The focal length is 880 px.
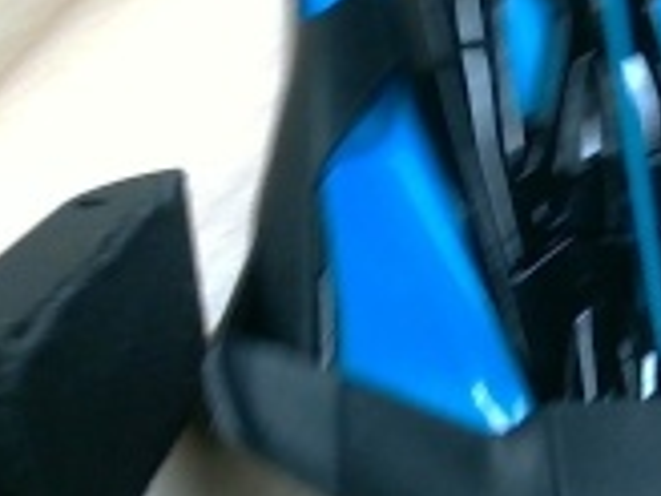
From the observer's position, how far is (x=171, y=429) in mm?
92

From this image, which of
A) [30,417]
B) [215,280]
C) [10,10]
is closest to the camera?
[30,417]

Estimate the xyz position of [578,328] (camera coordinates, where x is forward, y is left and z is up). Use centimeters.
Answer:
(7.6, -2.2, -0.7)

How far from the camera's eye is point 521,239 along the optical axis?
3.08 inches

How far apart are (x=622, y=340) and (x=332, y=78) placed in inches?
1.42

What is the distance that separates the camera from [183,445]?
9.7 centimetres

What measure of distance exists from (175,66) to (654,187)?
0.070m

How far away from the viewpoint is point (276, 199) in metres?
0.084

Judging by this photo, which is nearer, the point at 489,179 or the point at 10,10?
the point at 489,179

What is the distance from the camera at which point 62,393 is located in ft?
0.239

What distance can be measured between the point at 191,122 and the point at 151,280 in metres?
0.038

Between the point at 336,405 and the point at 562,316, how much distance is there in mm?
22

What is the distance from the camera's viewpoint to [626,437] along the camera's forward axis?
62 millimetres

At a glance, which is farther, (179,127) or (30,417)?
(179,127)

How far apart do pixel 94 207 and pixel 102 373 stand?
1.9 cm

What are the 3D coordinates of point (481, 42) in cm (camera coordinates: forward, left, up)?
(8.2, -1.4, 2.0)

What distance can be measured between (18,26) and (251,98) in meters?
0.035

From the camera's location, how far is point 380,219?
7.7 centimetres

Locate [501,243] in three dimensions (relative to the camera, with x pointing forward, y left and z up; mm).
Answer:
(78, -16, 0)

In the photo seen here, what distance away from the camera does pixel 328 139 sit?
0.267 ft

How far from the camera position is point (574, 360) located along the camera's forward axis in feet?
0.247

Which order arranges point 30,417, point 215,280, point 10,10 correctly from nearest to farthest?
point 30,417 → point 215,280 → point 10,10

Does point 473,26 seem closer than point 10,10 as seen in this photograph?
Yes
